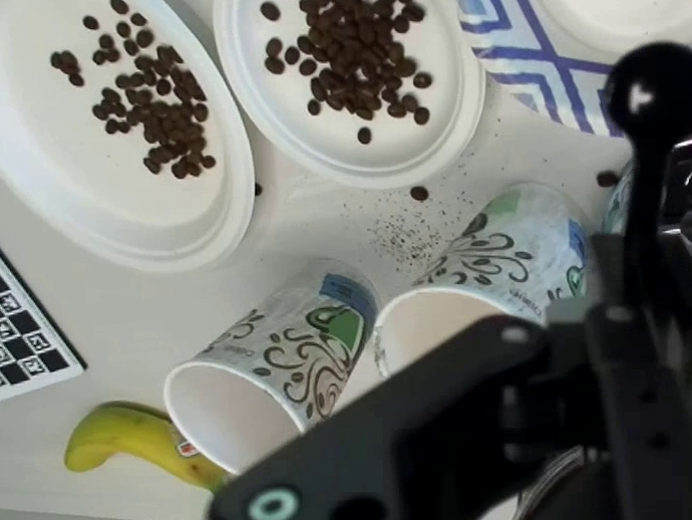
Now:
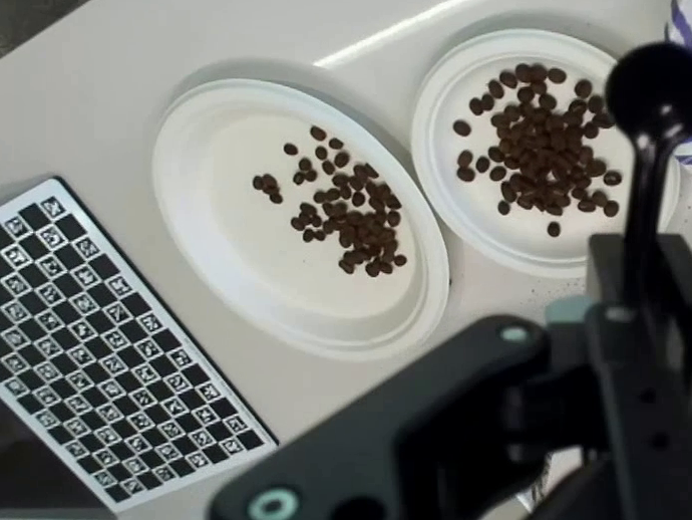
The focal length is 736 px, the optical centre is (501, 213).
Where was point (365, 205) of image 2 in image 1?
[171, 94]
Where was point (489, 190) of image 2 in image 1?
[299, 85]
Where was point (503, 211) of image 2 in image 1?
[314, 111]
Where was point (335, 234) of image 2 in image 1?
[139, 126]
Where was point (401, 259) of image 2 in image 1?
[210, 160]
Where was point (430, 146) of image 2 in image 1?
[234, 27]
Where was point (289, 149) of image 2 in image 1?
[89, 22]
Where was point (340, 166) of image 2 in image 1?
[143, 46]
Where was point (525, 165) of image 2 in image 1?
[333, 58]
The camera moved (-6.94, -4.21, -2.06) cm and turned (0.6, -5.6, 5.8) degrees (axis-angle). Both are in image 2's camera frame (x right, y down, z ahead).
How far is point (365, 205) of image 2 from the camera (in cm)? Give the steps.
Same point in image 1: (171, 94)
Lens distortion: small
With the camera's turn undone = (171, 94) rotated by (-0.6, 5.6, -5.8) degrees = (245, 135)
Shift in x = 245 - 365 = -120 px
Pixels from centre = 245 - 501 = -256 px
Depth = (focal length × move right - pixels from centre × move ahead) / shift = (736 × (-6.94) - (-256) × (-2.06)) / (-120) = (-5107.84 - 527.36) / (-120) = -5635.2 / (-120) = 47.0 cm
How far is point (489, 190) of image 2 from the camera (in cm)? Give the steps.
Same point in image 1: (299, 85)
Lens distortion: small
With the camera's turn undone = (299, 85) rotated by (-0.6, 5.6, -5.8) degrees = (364, 113)
Shift in x = 364 - 489 = -125 px
Pixels from centre = 364 - 501 = -137 px
Depth = (focal length × move right - pixels from centre × move ahead) / shift = (736 × (-6.94) - (-137) × (-2.06)) / (-125) = (-5107.84 - 282.22) / (-125) = -5390.06 / (-125) = 43.1 cm
